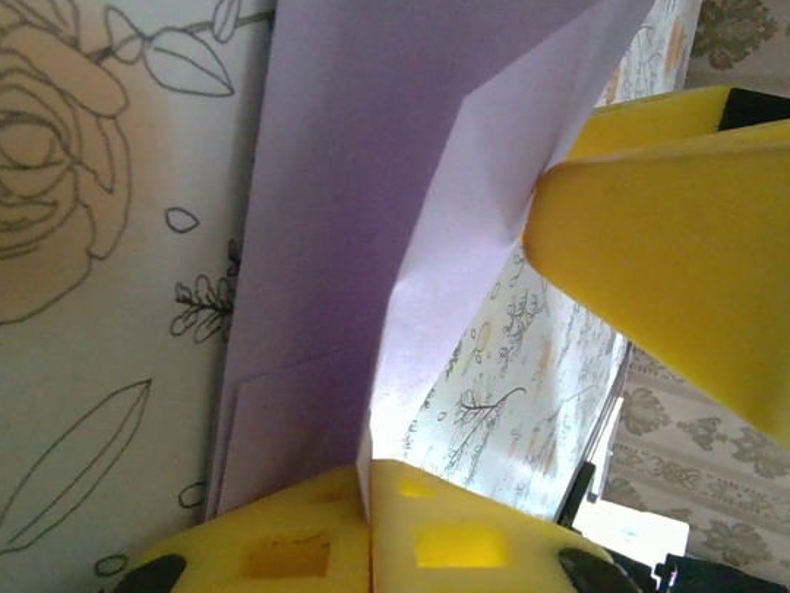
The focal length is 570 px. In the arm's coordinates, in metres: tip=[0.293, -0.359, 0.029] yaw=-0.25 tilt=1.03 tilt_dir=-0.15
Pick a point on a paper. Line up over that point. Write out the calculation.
Paper: pixel (441, 66)
Spot straight below the gripper: (313, 465)
Offset right in the picture ≈ 0.003 m
Offset up in the picture ≈ 0.065 m
Picture right, in the arm's axes = (cos(yaw), sin(yaw)) = (cos(-0.25), sin(-0.25)) = (0.969, -0.247)
Picture up, in the arm's axes = (-sin(yaw), cos(yaw)) = (0.247, 0.969)
Move = offset right * picture right + offset up * picture up = 0.003 * (0.969, -0.247) + 0.065 * (0.247, 0.969) = (0.019, 0.062) m
New position = tip + move = (0.293, -0.359) + (0.019, 0.062) = (0.312, -0.297) m
Length of the move = sqrt(0.019^2 + 0.062^2) = 0.065 m
Lined up to begin with (within 0.02 m)? 0.065 >= 0.02, so no
